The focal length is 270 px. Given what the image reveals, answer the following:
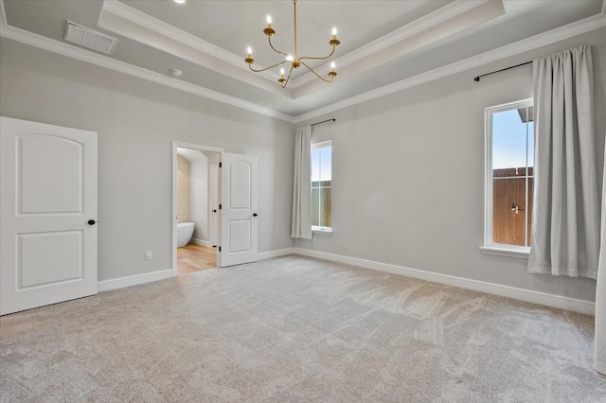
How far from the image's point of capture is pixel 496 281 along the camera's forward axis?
331 cm

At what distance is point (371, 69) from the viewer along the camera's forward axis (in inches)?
148

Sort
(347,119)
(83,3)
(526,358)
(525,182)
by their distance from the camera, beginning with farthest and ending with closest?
(347,119)
(525,182)
(83,3)
(526,358)

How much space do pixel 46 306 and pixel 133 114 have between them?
2.53m

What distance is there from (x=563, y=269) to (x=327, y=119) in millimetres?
4055

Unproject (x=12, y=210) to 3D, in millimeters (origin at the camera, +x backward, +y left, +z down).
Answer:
(-2805, 3039, 94)

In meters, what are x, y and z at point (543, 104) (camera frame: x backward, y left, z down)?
(-2.91, -2.62, -1.05)

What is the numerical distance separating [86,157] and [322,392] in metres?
3.59

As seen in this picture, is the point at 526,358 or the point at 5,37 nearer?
the point at 526,358

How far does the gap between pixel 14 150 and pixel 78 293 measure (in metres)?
1.70

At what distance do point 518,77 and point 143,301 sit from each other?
512 cm

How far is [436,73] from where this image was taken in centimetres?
377

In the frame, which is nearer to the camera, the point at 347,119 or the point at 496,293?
the point at 496,293

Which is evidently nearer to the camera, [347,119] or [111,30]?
[111,30]

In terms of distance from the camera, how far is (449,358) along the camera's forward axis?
2008 mm

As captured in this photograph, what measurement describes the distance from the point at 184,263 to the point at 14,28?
12.6 ft

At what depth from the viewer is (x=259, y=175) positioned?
5.33 meters

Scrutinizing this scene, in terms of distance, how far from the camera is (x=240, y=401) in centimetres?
157

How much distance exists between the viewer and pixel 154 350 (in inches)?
82.7

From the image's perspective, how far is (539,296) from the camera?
119 inches

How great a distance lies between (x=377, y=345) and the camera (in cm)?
219

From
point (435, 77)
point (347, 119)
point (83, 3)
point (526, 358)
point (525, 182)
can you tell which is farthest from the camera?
point (347, 119)

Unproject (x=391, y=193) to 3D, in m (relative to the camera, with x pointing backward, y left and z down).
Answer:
(-4.30, -1.42, -0.13)
